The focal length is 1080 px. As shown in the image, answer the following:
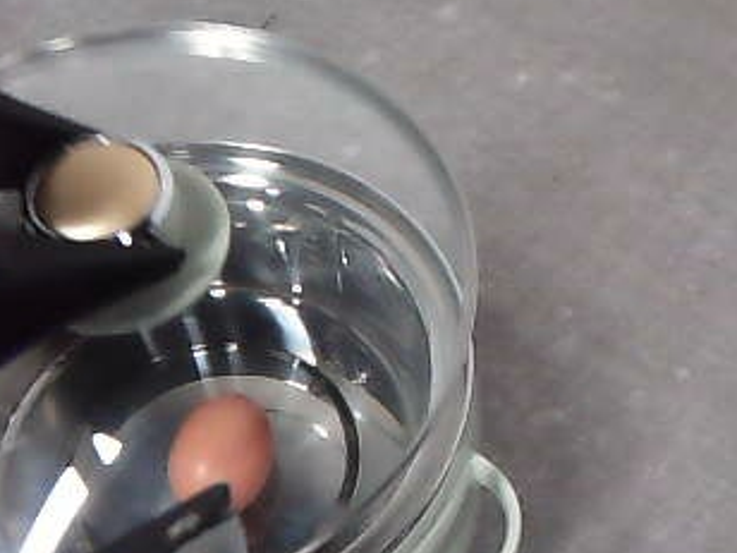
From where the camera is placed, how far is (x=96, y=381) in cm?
54.1

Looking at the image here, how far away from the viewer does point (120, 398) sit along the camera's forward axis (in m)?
0.549

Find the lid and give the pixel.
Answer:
(350,163)

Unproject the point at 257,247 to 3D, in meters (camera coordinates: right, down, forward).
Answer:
(-0.050, -0.013, 0.508)

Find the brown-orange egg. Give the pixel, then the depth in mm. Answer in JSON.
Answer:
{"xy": [223, 446], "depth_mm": 471}

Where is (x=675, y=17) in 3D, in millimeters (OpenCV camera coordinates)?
(214, -182, 738)

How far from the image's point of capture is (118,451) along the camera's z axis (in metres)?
0.548

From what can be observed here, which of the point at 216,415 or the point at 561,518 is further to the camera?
the point at 561,518

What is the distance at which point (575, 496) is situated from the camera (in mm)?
537

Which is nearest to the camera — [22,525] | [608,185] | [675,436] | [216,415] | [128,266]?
[128,266]

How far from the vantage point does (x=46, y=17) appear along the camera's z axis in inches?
30.06

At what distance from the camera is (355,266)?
0.491 m

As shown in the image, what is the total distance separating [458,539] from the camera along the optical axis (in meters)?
0.433

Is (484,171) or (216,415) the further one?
(484,171)

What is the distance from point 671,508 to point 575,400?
77 mm

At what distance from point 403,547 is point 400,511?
0.043ft

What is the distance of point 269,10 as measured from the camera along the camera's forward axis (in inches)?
29.92

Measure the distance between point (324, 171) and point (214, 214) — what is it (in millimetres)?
76

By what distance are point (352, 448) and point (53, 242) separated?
0.654 ft
